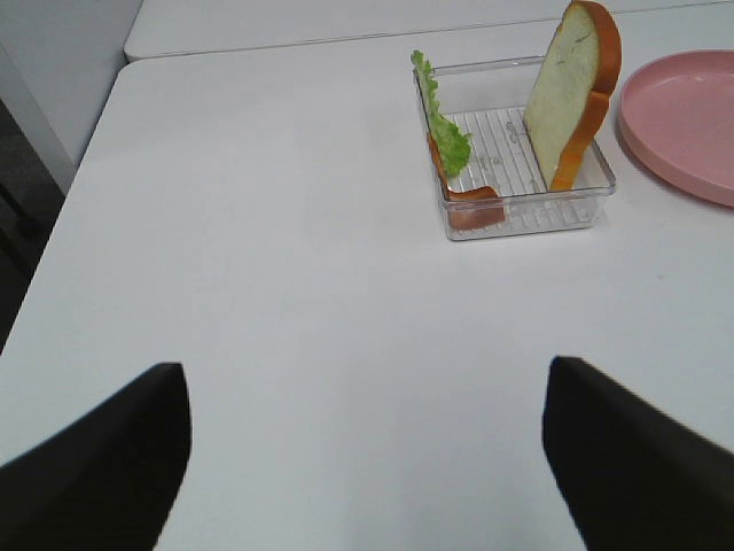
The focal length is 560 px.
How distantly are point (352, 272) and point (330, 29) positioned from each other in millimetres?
389

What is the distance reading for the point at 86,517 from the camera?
7.9 cm

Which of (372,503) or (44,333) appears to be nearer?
(372,503)

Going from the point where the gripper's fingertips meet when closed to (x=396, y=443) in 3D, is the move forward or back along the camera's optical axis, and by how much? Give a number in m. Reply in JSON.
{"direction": "forward", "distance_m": 0.243}

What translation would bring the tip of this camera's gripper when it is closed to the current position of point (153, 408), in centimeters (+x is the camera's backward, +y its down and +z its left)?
(2.0, -0.4, 3.7)

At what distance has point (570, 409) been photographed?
4.24 inches

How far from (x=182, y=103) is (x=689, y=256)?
0.52 metres

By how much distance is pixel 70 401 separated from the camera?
1.310ft

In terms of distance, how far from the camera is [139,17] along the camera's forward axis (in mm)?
762

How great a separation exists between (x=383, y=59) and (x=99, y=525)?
2.088ft

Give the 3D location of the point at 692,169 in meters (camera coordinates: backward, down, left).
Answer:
(-0.499, -0.071, -0.286)

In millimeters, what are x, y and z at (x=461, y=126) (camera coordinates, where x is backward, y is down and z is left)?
(-570, -124, -97)

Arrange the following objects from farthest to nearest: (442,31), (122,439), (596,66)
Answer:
(442,31) > (596,66) > (122,439)

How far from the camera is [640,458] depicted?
8.5 cm

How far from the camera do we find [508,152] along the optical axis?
54.0cm

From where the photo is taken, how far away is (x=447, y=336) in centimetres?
41.2

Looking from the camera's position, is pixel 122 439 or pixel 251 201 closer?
pixel 122 439

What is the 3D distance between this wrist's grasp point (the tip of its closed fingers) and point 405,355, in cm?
28.9

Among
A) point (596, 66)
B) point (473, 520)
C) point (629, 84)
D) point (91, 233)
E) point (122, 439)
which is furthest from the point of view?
point (629, 84)

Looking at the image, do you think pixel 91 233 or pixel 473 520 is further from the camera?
pixel 91 233

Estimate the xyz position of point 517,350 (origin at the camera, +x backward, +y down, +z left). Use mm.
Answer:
(-401, 71, -108)

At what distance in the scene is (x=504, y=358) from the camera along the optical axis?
1.306ft

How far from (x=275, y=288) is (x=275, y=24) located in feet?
1.39

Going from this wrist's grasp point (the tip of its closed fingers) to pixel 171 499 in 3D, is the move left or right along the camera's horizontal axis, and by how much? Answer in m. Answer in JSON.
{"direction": "left", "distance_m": 0.037}

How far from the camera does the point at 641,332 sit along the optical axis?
0.41 meters

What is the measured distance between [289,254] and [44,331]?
0.642 feet

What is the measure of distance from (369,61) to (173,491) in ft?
2.00
